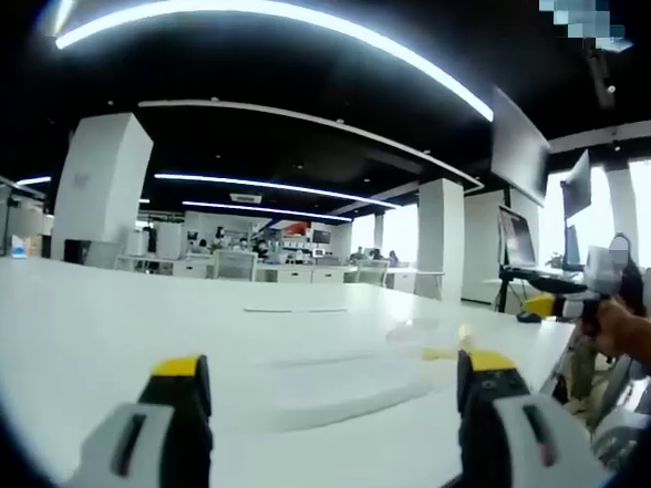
Going straight from the surface at (162,351) to the surface at (413,82) covers 113.7 inches.
Seen from the camera, of the surface at (299,416) and the surface at (395,217) the further one is the surface at (395,217).
The camera sees the surface at (413,82) at a depth of 78.7 inches.
Measured from the camera, the surface at (486,261) is 149.3 inches away.
The segment joining the surface at (499,326) and the surface at (299,416) has a length of 25.2 inches.
The distance between the lens and the surface at (499,326) is 20.3 inches.
The real-world distance between the surface at (307,364) and the surface at (395,217) is approximately 213.9 inches.
The distance between the lens and the surface at (162,351) is 10.2 inches.
